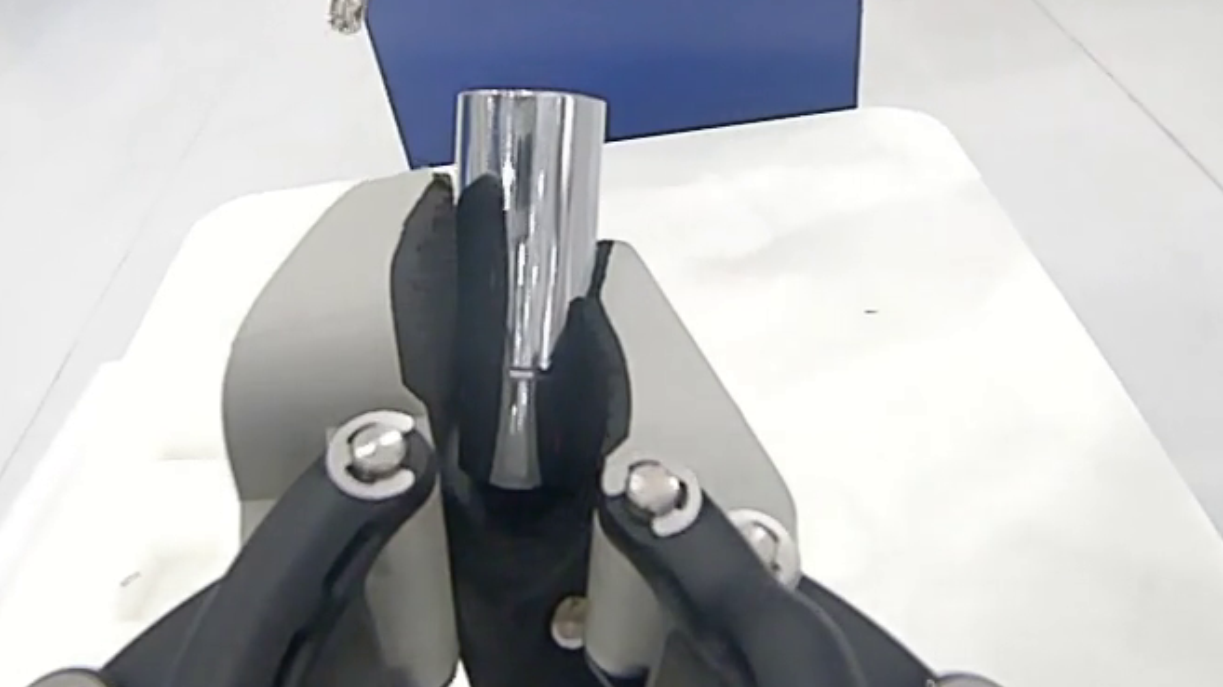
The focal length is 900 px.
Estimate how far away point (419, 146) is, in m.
0.82
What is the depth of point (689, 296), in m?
0.56
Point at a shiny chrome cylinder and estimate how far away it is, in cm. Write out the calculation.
Pixel: (531, 237)
Edge pixels: (532, 90), (532, 484)
Apparent size = 484 − 90 = 394 px
Real size ≈ 5.1 cm
Depth = focal length × real size / apparent size = 900 × 5.1 / 394 = 11.6 cm
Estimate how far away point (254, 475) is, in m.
0.09
